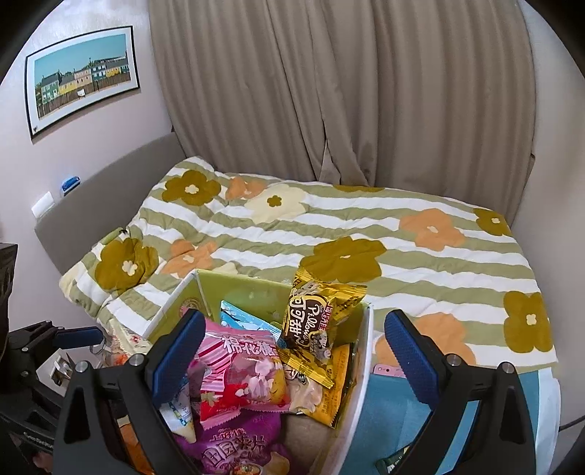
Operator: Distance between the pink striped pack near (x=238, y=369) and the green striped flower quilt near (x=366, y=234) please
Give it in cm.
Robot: 70.8 cm or so.
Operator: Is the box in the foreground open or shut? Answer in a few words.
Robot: Open at the top
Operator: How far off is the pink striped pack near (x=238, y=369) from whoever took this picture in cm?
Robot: 17.0 cm from the camera.
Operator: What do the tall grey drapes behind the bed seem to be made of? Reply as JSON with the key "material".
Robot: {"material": "fabric"}
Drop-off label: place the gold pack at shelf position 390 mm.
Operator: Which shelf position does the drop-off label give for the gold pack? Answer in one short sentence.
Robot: The label gives shelf position 390 mm.
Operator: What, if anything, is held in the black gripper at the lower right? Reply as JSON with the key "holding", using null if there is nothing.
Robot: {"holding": null}
